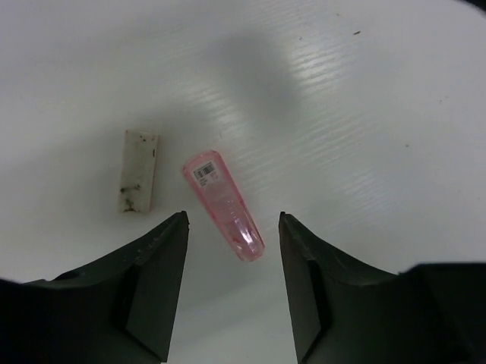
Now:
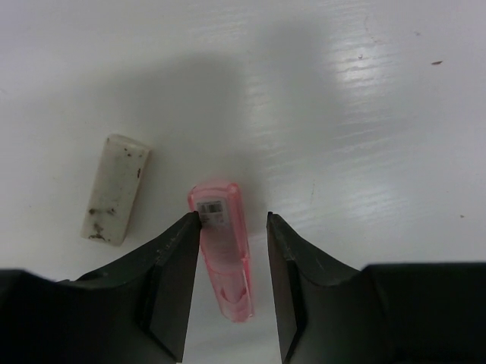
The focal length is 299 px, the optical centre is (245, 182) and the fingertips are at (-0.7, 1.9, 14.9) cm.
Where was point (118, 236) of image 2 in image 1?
[146, 206]
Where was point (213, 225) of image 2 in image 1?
[212, 183]
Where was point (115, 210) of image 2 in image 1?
[140, 185]
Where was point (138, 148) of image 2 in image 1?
[150, 134]
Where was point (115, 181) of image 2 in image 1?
[137, 162]
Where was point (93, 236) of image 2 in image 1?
[126, 210]
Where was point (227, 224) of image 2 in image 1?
[221, 178]
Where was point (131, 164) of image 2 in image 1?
[147, 146]
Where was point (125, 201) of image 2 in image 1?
[147, 177]
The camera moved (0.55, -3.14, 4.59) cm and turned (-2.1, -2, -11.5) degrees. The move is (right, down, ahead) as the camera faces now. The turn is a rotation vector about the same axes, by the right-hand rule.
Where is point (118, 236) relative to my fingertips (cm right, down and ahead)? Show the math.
In image 1: (146, 206)
Lens distortion: small
With the camera's turn undone = (146, 206) rotated by (2.1, 2, 11.5) degrees = (156, 176)
Disparity in y = 176 − 236 = -60 px
Pixels from centre = 176 − 182 = -6 px
Depth = (focal length × move down − pixels from centre × move ahead) ÷ disparity = (299 × (-3.14) − (-6) × 4.59) ÷ (-60) = (-938.86 − (-27.54)) ÷ (-60) = -911.32 ÷ (-60) = 15.2 cm
Right of the camera = (x − centre x) × depth ÷ focal length = (118 − 245) × 15.2 ÷ 299 = -6.5 cm
Down from the camera = (y − centre y) × depth ÷ focal length = (236 − 182) × 15.2 ÷ 299 = 2.7 cm
From the fingertips = (right, down, depth) − fingertips = (-6.5, 2.7, 15.2) − (-0.7, 1.9, 14.9) = (-5.8, 0.8, 0.3) cm
Between the fingers? no
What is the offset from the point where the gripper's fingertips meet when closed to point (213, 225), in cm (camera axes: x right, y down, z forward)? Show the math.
In image 1: (212, 183)
Lens distortion: small
With the camera's turn undone = (212, 183) rotated by (2.1, 2, 11.5) degrees = (224, 167)
Disparity in y = 167 − 225 = -58 px
Pixels from centre = 167 − 182 = -15 px
Depth = (focal length × move down − pixels from centre × move ahead) ÷ disparity = (299 × (-3.14) − (-15) × 4.59) ÷ (-58) = (-938.86 − (-68.85)) ÷ (-58) = -870.01 ÷ (-58) = 15.0 cm
Right of the camera = (x − centre x) × depth ÷ focal length = (213 − 245) × 15.0 ÷ 299 = -1.6 cm
Down from the camera = (y − centre y) × depth ÷ focal length = (225 − 182) × 15.0 ÷ 299 = 2.2 cm
From the fingertips = (right, down, depth) − fingertips = (-1.6, 2.2, 15.0) − (-0.7, 1.9, 14.9) = (-0.9, 0.3, 0.1) cm
Between the fingers? yes
